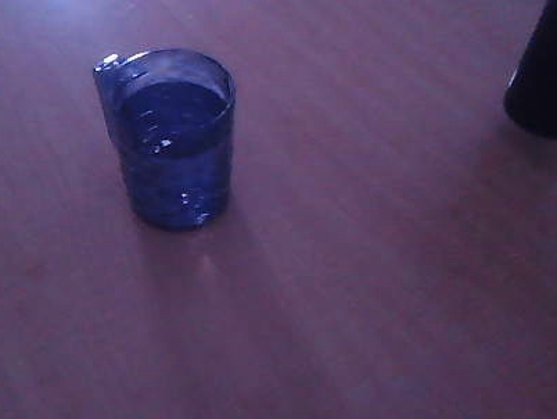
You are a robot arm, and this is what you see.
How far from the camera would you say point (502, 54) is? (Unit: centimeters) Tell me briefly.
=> The camera is separated from point (502, 54) by 58.1cm.
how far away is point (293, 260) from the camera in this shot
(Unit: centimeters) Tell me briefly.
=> Seen from the camera, point (293, 260) lies at a depth of 43.0cm.
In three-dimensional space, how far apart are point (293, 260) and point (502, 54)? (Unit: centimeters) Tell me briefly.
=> Measured point to point, point (293, 260) and point (502, 54) are 29.9cm apart.
